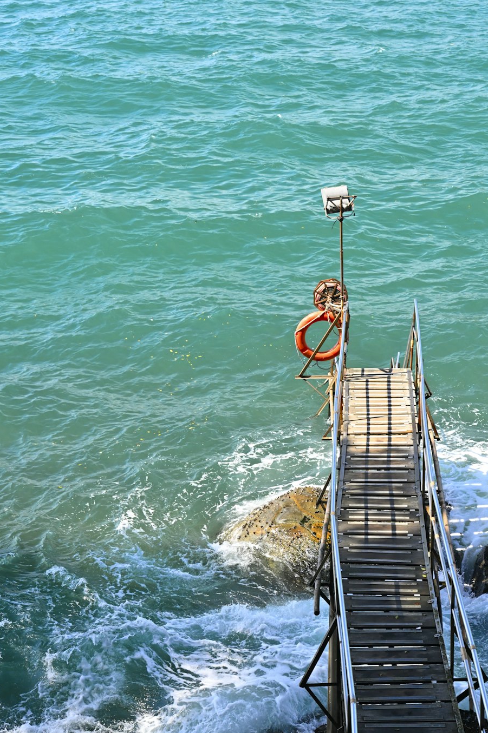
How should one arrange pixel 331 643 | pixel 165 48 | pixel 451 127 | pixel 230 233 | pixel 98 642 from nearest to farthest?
pixel 331 643 → pixel 98 642 → pixel 230 233 → pixel 451 127 → pixel 165 48

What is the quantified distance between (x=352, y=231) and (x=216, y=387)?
9.96 meters

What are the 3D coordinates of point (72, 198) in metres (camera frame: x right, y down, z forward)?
(-7.03, -6.89, 34.46)

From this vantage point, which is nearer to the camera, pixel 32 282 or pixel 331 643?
pixel 331 643

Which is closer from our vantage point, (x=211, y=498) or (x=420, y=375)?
(x=420, y=375)

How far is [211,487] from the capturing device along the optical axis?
874 inches

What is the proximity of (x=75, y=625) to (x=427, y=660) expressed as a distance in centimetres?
827

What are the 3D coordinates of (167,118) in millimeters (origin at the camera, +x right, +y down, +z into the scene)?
(-3640, -11825, 40173)

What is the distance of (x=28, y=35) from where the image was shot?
4934 cm

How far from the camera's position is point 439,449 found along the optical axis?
75.0 feet

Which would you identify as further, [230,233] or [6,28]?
[6,28]

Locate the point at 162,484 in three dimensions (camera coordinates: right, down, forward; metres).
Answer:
(-2.19, 3.17, 22.37)

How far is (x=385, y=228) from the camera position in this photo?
106 ft

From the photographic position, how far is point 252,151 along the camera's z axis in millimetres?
37415

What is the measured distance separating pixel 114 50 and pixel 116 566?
116ft

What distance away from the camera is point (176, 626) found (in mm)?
17998

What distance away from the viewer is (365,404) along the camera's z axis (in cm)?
1825

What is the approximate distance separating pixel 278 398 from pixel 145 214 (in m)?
12.1

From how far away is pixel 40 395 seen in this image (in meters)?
25.5

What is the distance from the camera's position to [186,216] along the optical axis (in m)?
33.2

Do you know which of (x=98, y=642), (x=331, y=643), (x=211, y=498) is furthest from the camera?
(x=211, y=498)

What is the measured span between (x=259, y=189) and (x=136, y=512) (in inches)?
694

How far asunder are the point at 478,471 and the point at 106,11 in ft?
136
